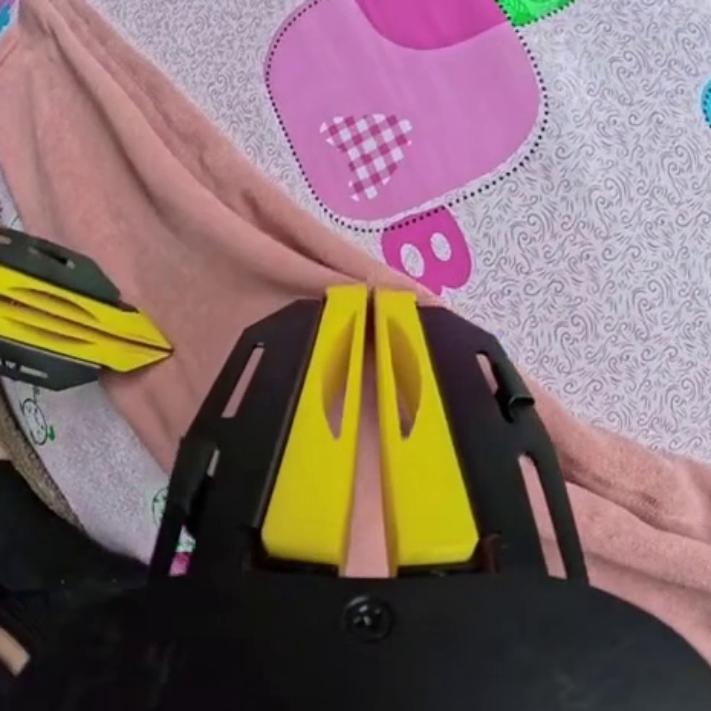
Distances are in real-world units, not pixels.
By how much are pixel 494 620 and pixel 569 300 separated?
17.7 centimetres

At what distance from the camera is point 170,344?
25.3 centimetres

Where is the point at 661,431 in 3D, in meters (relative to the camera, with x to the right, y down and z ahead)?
(0.158, 0.045, 0.190)

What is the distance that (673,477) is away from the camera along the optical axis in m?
0.180

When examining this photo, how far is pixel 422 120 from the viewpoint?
0.632 ft

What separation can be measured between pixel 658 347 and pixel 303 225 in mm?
192

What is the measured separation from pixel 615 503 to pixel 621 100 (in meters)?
0.200

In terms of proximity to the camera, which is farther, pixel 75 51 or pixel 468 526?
pixel 75 51

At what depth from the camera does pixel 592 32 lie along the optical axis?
152mm

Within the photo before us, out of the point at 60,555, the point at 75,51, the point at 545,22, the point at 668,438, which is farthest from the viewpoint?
the point at 60,555

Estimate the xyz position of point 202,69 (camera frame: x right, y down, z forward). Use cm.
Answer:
(-10.2, -18.0, 22.6)

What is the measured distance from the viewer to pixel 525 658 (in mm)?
45

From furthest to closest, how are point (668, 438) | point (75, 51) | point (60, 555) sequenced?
1. point (60, 555)
2. point (75, 51)
3. point (668, 438)

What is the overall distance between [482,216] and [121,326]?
206 millimetres

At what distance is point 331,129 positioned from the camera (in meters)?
0.210

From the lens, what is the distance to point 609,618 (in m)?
0.047

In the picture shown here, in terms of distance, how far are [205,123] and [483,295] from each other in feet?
0.630

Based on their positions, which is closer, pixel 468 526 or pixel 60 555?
pixel 468 526

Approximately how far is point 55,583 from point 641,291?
502 millimetres

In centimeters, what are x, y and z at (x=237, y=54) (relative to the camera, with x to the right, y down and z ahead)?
(-7.5, -18.2, 21.6)

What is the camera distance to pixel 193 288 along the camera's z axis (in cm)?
24.5

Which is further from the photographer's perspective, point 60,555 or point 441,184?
point 60,555

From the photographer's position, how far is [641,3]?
13.7 centimetres
